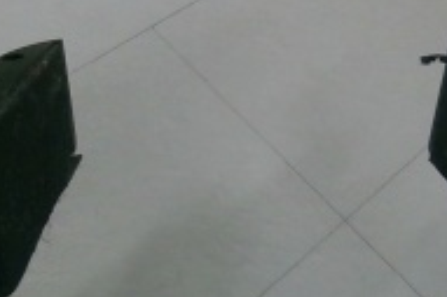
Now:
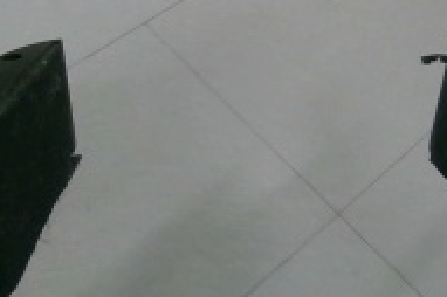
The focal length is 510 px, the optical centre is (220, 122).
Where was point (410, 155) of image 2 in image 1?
[415, 163]
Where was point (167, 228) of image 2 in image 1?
[175, 232]
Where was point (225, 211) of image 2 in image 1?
[233, 216]
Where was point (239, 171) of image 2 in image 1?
[247, 177]
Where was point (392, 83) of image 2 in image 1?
[396, 91]
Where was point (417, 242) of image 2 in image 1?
[422, 248]
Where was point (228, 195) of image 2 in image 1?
[236, 200]
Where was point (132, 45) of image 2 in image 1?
[139, 49]
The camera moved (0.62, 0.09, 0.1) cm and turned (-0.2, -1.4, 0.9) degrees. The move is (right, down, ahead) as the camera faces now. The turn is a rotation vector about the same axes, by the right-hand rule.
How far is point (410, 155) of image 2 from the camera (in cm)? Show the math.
In image 1: (415, 163)
Lens distortion: small
Corrected for the turn = (415, 163) rotated by (0.2, 1.4, -0.9) degrees = (430, 158)
Parallax in x = 430 - 410 = 20 px
Pixels from centre = 430 - 220 = 210 px
Depth = (focal length * move right - pixels from centre * move ahead) / parallax = (510 * 0.62 - 210 * 0.1) / 20 = (316.2 - 21) / 20 = 295.2 / 20 = 14.8 cm
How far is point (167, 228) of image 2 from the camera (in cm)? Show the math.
In image 1: (175, 232)
Lens distortion: small
Corrected for the turn = (175, 232) rotated by (0.2, 1.4, -0.9) degrees = (189, 231)
Parallax in x = 189 - 167 = 22 px
Pixels from centre = 189 - 220 = -31 px
Depth = (focal length * move right - pixels from centre * move ahead) / parallax = (510 * 0.62 - (-31) * 0.1) / 22 = (316.2 - (-3.1)) / 22 = 319.3 / 22 = 14.5 cm
